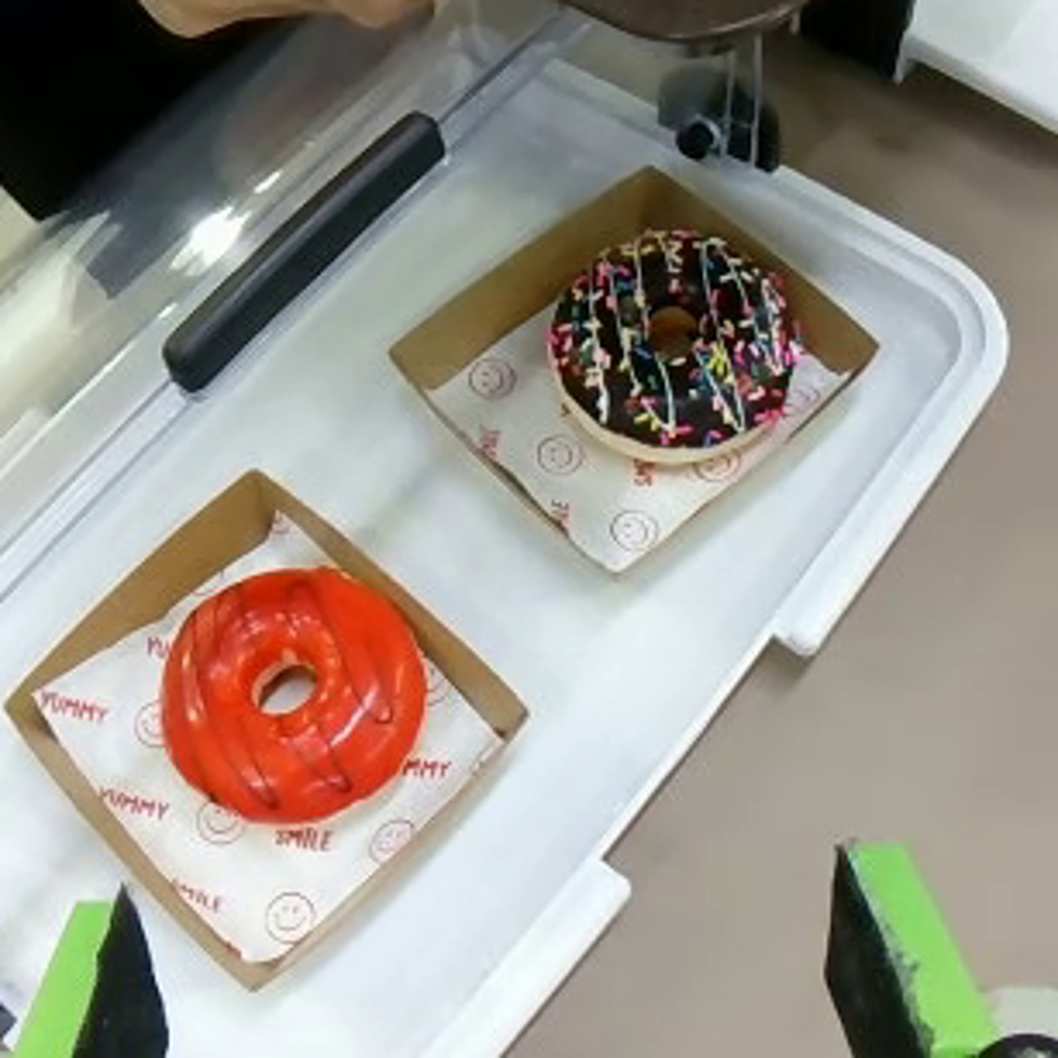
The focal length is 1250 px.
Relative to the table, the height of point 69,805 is 2.1 cm.
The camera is 42.8 cm above the table.
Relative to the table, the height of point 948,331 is 2.2 cm.
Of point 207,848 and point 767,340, point 207,848 is lower.
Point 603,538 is 1.6 cm above the table.
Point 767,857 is 0.0 cm above the table.
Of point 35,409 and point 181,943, point 35,409 is higher.
